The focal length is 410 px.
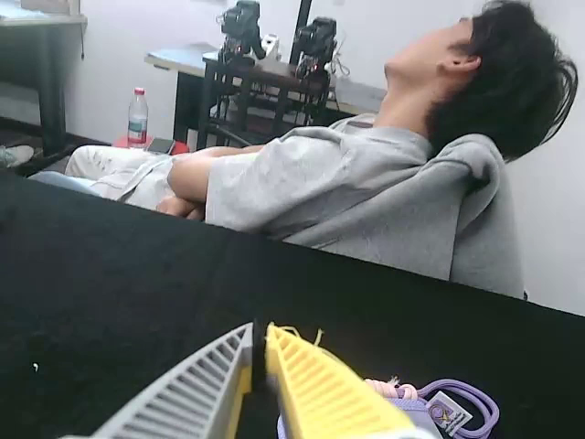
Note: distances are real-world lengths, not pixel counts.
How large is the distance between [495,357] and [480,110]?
365 mm

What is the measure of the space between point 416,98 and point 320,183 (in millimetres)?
245

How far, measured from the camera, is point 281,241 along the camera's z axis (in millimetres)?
478

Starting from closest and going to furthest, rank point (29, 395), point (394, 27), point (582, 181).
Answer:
point (29, 395) → point (582, 181) → point (394, 27)

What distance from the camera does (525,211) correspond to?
1344mm

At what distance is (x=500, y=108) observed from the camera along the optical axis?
0.595 metres

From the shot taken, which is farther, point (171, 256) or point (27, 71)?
point (27, 71)

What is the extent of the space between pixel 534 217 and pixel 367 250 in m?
0.991

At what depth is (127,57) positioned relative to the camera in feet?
6.611

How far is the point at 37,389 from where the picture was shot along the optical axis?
0.914 feet

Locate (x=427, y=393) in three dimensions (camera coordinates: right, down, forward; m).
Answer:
(0.119, 0.147, 0.344)

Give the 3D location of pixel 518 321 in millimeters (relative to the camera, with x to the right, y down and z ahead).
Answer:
(254, 114, 450)

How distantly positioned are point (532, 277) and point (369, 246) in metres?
0.922

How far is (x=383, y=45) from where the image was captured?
1866mm

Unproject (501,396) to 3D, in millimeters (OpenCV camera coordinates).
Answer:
(188, 156, 360)

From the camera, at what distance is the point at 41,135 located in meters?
2.208

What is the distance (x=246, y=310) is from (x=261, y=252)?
3.47 inches

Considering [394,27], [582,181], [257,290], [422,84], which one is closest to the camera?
[257,290]

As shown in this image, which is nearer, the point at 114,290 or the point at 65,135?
the point at 114,290

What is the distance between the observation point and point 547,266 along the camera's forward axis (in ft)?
3.833

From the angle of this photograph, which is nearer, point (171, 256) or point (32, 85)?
point (171, 256)

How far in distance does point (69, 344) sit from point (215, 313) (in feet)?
0.377

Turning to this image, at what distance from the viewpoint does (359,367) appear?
1.155ft
